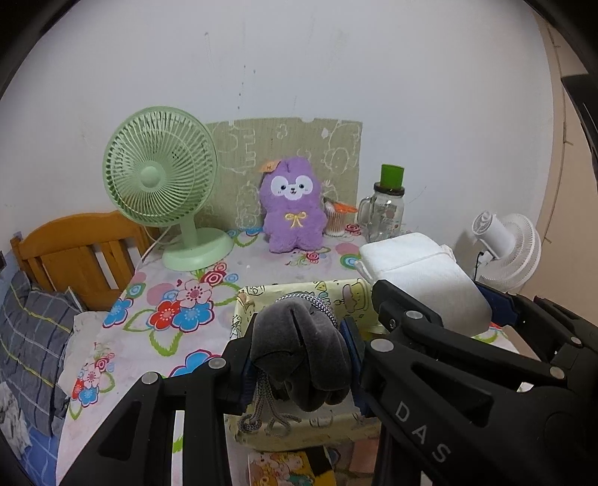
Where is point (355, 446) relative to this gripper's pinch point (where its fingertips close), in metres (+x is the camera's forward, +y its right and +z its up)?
(0.039, 0.054, -0.151)

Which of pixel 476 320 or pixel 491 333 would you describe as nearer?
pixel 476 320

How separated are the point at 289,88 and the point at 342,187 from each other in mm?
289

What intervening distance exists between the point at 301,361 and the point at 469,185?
834mm

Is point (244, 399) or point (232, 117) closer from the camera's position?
point (244, 399)

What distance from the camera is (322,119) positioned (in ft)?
1.554

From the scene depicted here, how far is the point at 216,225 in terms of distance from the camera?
584 millimetres

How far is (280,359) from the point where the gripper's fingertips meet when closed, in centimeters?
5.8

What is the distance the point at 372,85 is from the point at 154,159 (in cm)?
51.5

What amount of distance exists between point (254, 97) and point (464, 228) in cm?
80.2

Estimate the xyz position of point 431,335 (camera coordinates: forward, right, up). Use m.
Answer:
(0.064, 0.043, -0.024)

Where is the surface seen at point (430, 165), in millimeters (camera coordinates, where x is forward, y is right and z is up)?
(560, 380, 281)

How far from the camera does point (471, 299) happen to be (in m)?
0.106

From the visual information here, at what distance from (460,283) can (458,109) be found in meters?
0.702

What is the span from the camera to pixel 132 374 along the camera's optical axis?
8.77 inches

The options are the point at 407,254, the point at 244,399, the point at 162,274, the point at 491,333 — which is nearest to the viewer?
the point at 244,399

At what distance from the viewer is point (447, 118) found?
1.573ft

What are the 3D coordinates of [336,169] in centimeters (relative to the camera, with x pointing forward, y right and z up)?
(54.6, 9.0, 23.0)

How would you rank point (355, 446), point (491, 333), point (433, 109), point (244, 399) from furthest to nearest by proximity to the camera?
point (433, 109)
point (491, 333)
point (355, 446)
point (244, 399)

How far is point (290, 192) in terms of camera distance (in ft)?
1.526

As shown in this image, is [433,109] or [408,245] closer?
[408,245]

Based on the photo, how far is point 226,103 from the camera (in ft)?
1.382

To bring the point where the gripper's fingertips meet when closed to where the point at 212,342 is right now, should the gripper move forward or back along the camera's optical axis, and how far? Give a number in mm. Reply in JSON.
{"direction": "forward", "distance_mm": 158}

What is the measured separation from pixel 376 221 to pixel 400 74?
415 mm

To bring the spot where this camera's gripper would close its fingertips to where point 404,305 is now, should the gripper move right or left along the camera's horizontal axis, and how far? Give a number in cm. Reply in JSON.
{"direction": "right", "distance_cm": 4.7}

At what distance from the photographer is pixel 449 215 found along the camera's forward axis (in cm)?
65.6

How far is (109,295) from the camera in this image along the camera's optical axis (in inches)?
23.89
